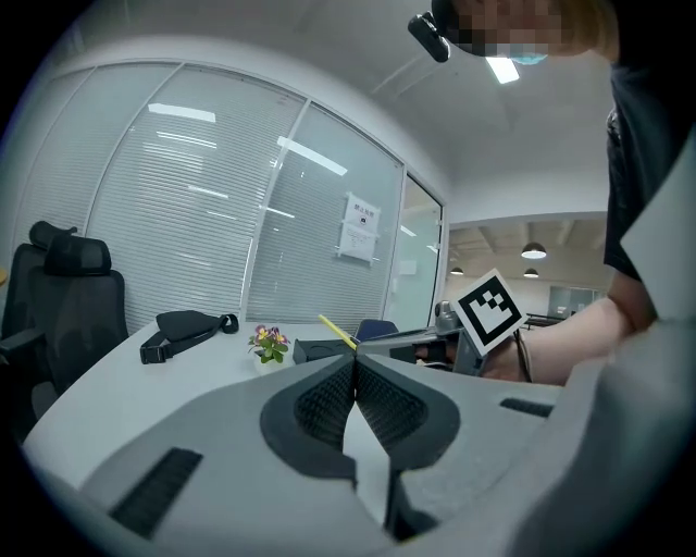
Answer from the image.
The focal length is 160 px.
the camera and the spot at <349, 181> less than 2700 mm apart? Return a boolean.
True
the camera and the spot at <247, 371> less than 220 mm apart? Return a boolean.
False
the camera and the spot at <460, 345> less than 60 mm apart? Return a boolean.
False
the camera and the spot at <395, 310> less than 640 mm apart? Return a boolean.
False
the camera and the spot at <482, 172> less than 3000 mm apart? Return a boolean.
True
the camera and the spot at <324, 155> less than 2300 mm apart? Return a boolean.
True
